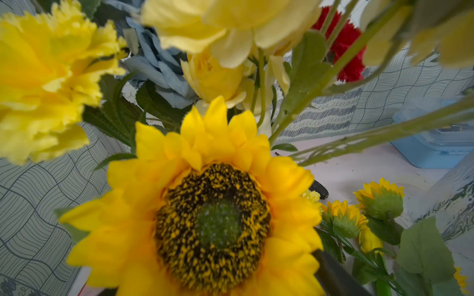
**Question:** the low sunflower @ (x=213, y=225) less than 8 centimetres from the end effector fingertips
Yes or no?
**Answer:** Yes

